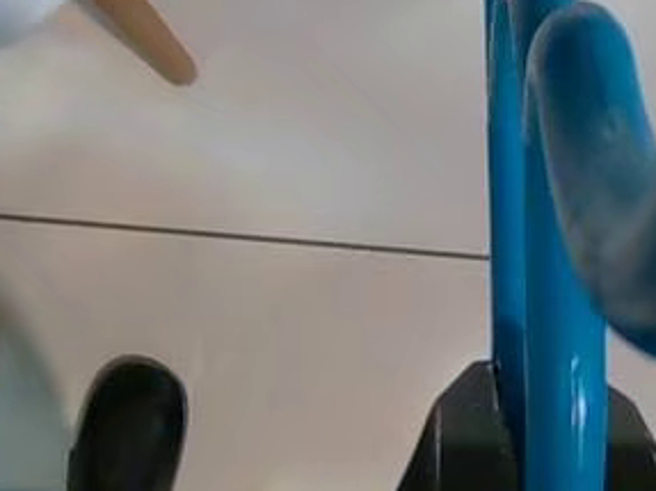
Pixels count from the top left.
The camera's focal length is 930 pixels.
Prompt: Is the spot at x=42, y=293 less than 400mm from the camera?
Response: no

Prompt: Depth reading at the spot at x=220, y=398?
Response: 663mm

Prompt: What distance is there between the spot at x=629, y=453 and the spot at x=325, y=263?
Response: 590mm

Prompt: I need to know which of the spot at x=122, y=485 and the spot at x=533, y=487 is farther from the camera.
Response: the spot at x=122, y=485

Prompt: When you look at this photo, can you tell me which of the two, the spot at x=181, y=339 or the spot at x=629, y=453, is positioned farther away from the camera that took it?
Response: the spot at x=181, y=339

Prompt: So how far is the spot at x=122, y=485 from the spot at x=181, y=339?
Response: 107mm

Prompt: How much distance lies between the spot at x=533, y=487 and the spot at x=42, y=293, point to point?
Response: 619mm

